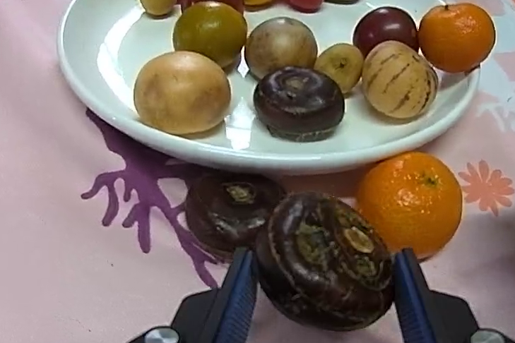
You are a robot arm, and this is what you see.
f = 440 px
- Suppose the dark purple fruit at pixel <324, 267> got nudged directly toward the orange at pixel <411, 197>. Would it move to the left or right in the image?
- Right.
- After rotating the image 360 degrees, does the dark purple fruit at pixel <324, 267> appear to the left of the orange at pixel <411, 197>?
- Yes.
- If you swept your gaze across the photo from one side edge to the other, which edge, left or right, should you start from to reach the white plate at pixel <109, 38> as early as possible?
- Left.
